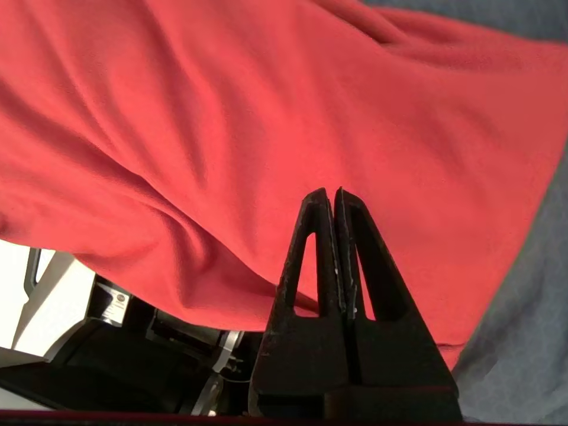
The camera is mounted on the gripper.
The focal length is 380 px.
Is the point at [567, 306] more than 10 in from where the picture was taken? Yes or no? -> no
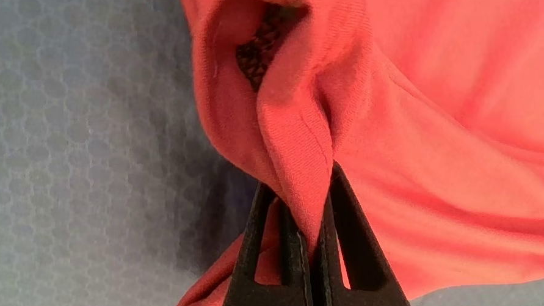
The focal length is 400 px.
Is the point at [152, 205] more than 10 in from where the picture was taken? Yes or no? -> no
